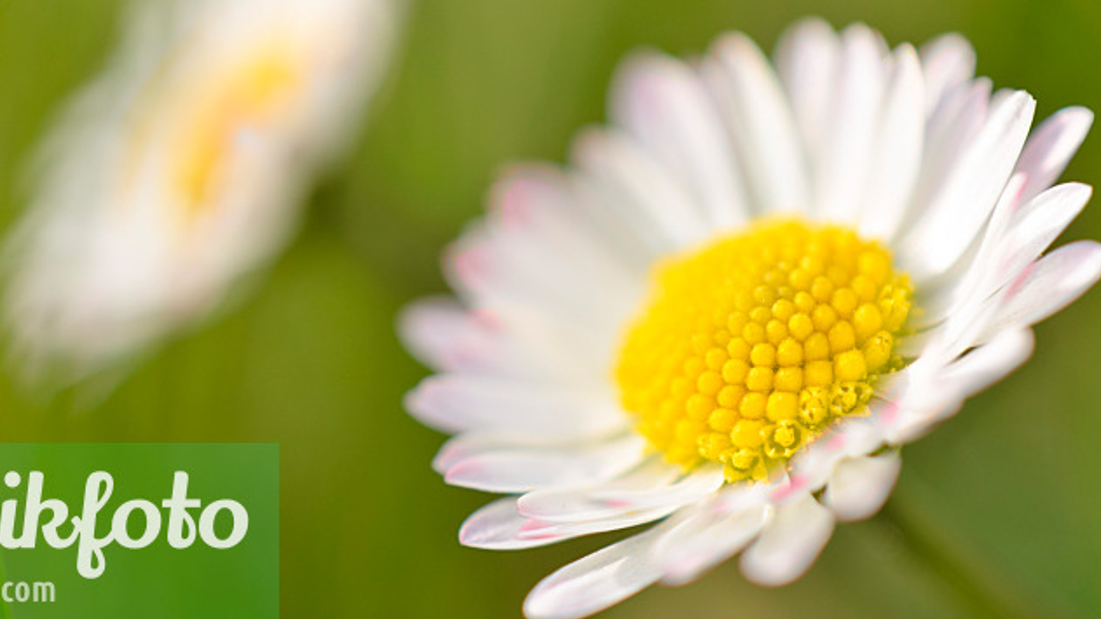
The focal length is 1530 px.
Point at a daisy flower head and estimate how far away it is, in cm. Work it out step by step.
Position in the image: (745, 304)
Opposite edges: (451, 482), (1087, 112)
Span in the image = √((1087 - 451)² + (482 - 112)²) = 736 px
Physical span ≈ 2.1 cm
Distance = focal length · physical span / span in the image = 1530 · 2.1 / 736 = 4.4 cm
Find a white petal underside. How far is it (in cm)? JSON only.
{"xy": [547, 466], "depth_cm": 4.5}
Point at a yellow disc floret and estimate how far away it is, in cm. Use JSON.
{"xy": [761, 342], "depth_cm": 4.2}
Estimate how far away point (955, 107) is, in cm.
4.2
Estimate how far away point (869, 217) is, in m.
0.045
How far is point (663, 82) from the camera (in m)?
0.053
